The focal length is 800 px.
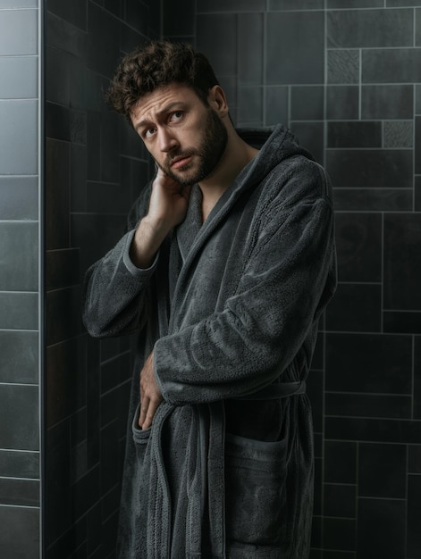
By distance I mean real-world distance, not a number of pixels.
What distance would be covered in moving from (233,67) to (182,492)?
1.40 meters

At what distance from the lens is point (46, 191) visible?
1.75 metres

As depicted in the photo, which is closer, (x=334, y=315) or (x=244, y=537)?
(x=244, y=537)

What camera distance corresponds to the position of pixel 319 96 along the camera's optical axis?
247 centimetres

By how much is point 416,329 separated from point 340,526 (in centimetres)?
69

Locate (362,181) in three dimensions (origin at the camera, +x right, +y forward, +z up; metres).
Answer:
(0.47, 2.48, 0.31)

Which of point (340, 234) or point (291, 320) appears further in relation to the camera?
point (340, 234)

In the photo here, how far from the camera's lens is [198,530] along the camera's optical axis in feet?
5.29

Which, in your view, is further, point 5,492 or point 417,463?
point 417,463

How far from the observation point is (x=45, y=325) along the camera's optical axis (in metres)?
1.76

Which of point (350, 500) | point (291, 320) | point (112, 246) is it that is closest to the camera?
point (291, 320)

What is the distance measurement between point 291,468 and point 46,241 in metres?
0.73

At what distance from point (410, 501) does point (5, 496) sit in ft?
4.46

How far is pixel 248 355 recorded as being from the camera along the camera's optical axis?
1.52 m

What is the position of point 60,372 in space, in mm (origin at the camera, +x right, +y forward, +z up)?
(-350, 1856, -218)

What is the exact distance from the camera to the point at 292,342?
5.08ft

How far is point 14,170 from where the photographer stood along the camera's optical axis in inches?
68.1

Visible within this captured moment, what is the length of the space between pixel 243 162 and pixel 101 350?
2.24ft

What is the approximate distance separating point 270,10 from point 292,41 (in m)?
0.12

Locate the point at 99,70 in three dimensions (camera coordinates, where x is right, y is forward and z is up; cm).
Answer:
(-28, 204, 54)

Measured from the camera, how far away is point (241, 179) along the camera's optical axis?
1688 millimetres

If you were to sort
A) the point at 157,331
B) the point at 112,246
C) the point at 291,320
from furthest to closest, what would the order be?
the point at 112,246
the point at 157,331
the point at 291,320

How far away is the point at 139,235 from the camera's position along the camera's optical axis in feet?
5.79
